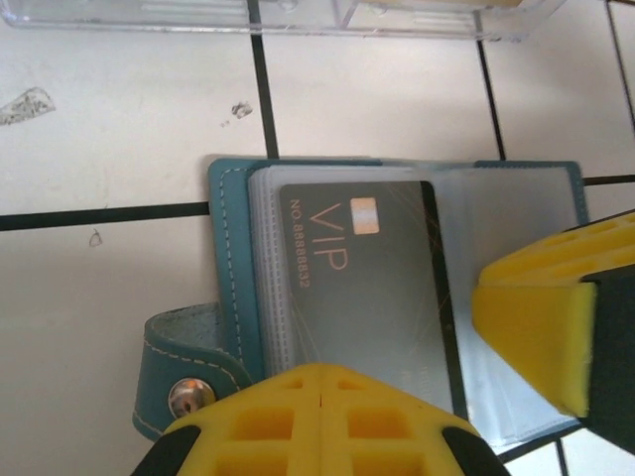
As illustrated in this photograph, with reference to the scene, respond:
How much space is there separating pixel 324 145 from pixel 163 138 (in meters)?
0.051

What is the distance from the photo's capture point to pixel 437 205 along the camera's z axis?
13.0 cm

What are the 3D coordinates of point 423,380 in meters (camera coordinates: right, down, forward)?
(0.033, 0.043, 0.120)

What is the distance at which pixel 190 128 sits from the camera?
115mm

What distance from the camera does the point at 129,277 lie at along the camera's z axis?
10.3cm

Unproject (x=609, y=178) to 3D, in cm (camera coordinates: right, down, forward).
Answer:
(14.3, -3.0, 18.9)

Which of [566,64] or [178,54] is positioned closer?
[178,54]

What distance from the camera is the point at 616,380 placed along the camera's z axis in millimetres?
85

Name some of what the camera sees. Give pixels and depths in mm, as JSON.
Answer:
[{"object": "grey VIP credit card", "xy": [367, 288], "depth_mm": 117}, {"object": "card holder", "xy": [226, 258], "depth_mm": 108}]

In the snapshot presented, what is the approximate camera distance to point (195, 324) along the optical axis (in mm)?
103

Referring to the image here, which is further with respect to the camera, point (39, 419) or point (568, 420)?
point (568, 420)

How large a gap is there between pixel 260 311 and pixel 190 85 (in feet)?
0.230

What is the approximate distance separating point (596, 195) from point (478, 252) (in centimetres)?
9.4

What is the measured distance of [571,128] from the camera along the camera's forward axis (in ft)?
0.601

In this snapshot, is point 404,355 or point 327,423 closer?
point 327,423

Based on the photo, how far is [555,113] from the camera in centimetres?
18.0

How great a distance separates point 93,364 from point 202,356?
36 millimetres

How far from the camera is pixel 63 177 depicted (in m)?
0.101
